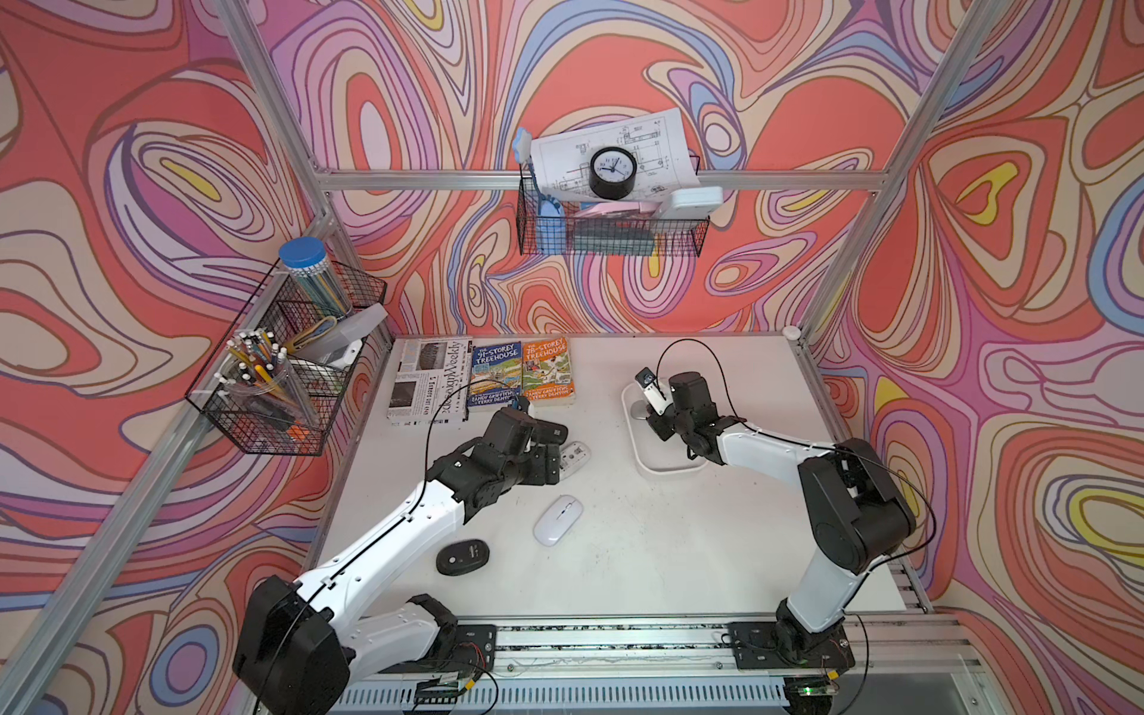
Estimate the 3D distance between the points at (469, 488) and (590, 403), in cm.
56.9
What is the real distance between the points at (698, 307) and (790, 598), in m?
0.757
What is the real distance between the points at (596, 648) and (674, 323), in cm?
82.6
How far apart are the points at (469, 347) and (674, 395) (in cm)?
59.8
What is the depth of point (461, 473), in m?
0.559
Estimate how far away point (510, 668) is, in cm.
72.8
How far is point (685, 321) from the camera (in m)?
1.244
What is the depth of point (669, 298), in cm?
118.5
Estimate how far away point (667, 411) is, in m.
0.854
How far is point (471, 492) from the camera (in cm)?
54.2
